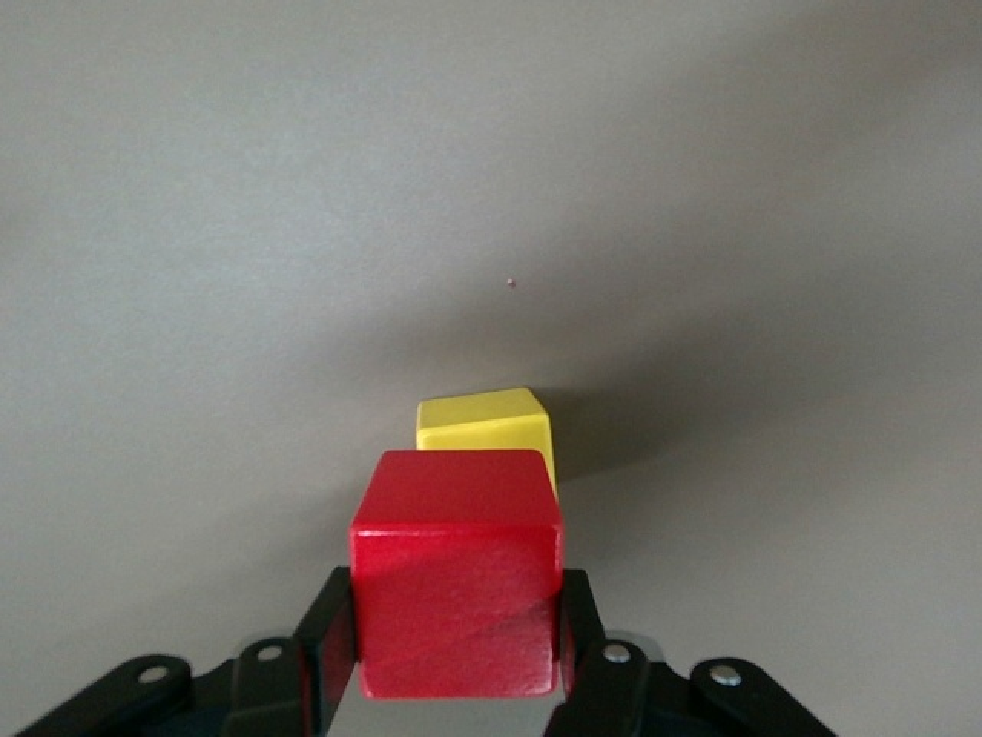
Question: Jaw opening for the deep red block near (454, 570) in centimeters? Roughly is fine. Number only.
Answer: 5

Question: Which of the two, the yellow cube near (485, 433) or the deep red block near (454, 570), is further from the camera?
Answer: yellow cube

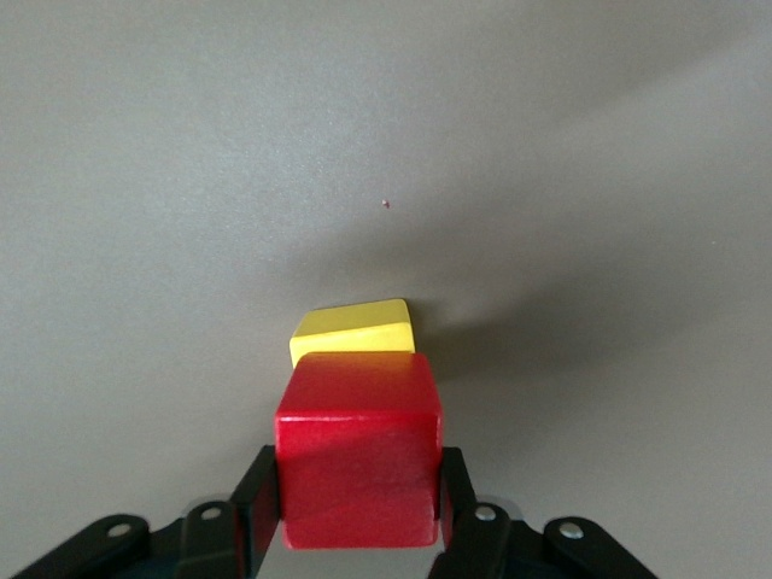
Question: Jaw opening for the red block near (358, 446) in centimeters? Roughly is fine. Number only.
Answer: 5

Question: Which of the two, the yellow cube near (354, 328) or the red block near (358, 446), is further from the camera?
Answer: yellow cube

